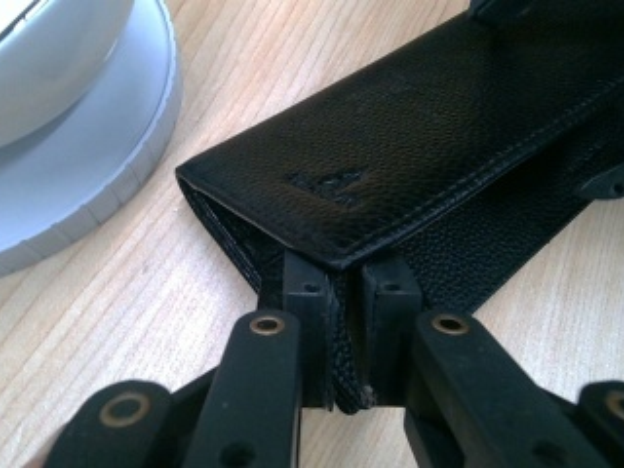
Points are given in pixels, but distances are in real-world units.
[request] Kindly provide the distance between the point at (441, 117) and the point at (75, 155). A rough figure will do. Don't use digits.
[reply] five inches
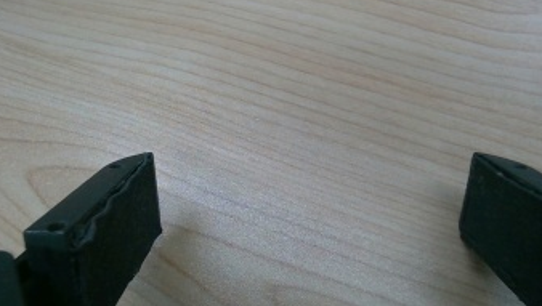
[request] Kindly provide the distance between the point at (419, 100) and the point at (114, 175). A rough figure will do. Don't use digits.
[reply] four inches
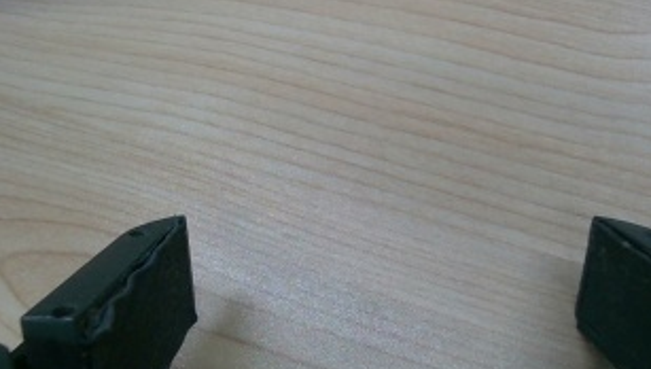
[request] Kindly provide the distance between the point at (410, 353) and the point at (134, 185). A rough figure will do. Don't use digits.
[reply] three inches
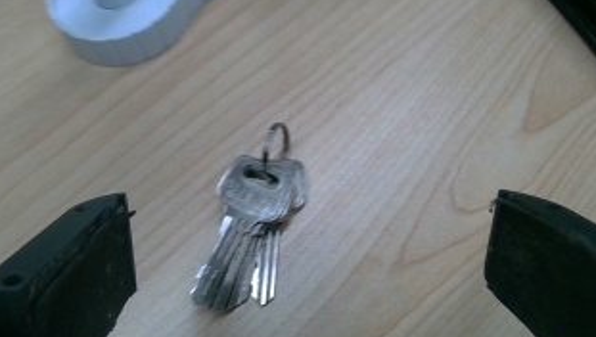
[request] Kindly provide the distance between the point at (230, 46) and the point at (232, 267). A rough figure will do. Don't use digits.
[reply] four inches
